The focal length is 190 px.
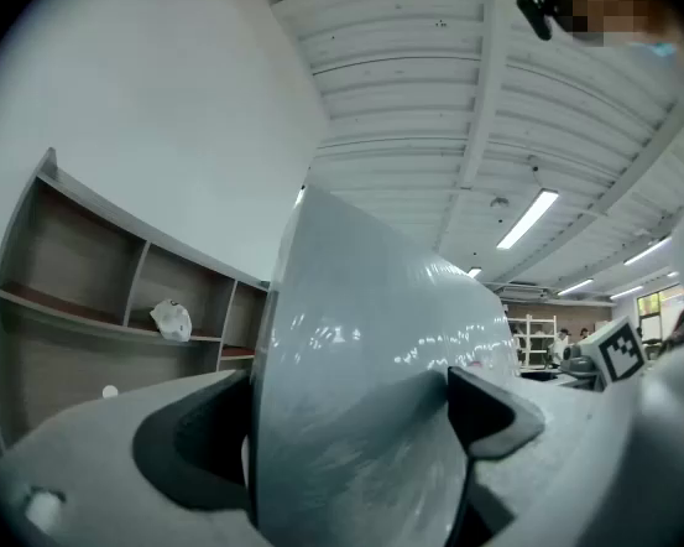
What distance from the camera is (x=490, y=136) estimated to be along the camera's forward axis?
3.843ft

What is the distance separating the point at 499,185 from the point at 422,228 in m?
1.316

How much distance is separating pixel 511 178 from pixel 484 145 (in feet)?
2.384

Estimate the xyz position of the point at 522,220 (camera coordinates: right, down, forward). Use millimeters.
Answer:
(2006, -628, 1541)

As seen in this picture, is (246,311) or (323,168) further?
(323,168)

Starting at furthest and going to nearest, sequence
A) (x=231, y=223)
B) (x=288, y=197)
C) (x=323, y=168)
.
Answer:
1. (x=323, y=168)
2. (x=288, y=197)
3. (x=231, y=223)

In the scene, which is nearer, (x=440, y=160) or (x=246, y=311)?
(x=246, y=311)

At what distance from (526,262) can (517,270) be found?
38.1 centimetres

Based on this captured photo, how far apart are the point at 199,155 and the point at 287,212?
0.542 metres

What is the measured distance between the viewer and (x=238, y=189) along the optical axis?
0.672m

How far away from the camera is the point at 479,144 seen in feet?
3.820

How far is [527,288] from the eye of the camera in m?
3.979

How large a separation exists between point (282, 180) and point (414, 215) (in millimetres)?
2165

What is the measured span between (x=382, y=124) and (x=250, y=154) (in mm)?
1310

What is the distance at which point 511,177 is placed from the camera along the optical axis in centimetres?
145.8

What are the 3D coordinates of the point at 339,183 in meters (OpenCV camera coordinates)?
(-0.040, -1.137, 2.256)

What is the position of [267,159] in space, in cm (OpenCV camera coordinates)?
(-35.9, -55.0, 80.2)

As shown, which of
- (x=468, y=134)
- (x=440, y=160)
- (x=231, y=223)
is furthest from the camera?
(x=440, y=160)

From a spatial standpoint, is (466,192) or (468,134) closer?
(468,134)

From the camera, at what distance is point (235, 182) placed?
0.657m

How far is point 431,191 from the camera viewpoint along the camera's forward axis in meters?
2.025

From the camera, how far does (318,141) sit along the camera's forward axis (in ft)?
4.089

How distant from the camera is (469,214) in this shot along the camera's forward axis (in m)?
2.250
